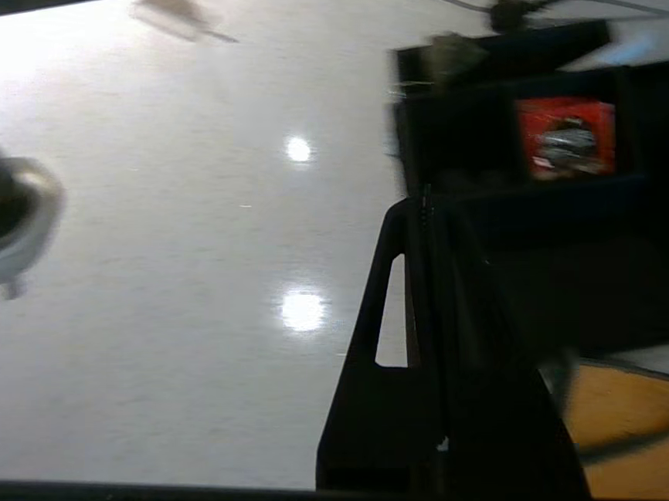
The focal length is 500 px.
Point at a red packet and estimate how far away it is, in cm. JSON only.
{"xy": [565, 123], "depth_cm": 34.3}
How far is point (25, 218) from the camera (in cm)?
41.9
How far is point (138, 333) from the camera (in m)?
0.387
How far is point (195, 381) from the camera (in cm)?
36.4
